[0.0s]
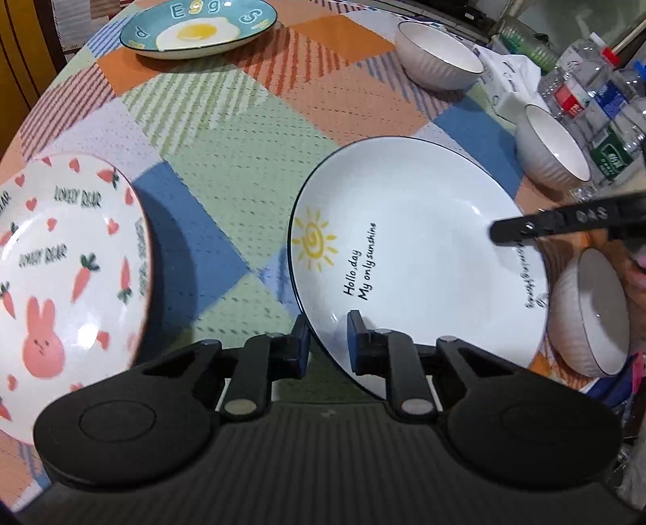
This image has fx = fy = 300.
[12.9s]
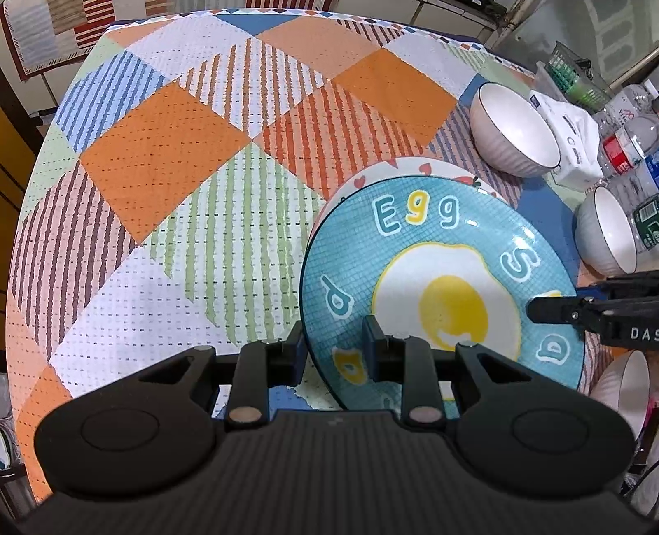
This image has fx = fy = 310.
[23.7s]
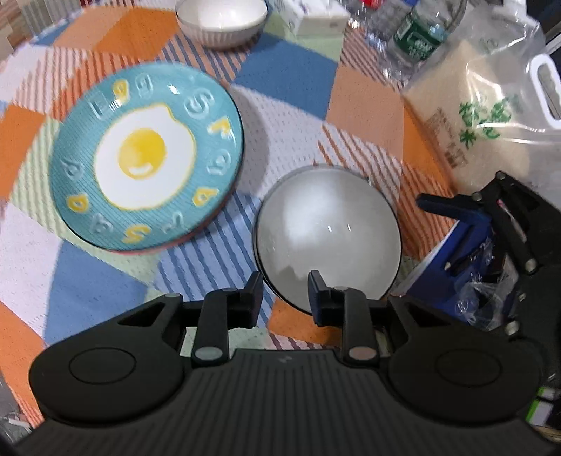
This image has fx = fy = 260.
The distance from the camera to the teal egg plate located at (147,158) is 9 inches.
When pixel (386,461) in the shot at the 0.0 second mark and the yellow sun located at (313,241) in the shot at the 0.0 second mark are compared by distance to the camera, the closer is pixel (386,461) in the shot at the 0.0 second mark.
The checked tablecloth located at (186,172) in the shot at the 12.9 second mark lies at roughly 9 inches from the camera.
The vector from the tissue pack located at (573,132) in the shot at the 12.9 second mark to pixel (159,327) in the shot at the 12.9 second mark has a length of 20 inches.
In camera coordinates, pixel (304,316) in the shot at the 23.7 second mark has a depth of 10 inches.
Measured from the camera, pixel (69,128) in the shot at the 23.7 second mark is 7 inches away.
